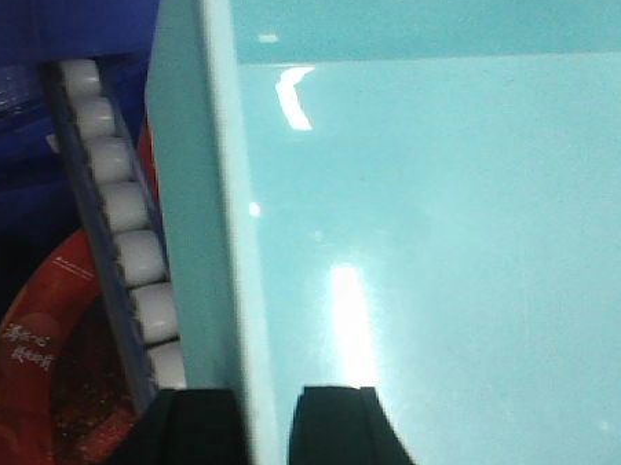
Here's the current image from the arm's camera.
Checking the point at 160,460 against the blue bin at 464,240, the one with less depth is the point at 160,460.
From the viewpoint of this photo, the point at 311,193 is 220 mm away.
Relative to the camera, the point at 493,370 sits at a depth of 225 mm.
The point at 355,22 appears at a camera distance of 213 mm.
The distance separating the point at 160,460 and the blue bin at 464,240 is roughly 163 mm.
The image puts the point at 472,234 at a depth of 234 mm.
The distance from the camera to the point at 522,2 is 228 mm.
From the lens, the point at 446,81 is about 244 mm away.
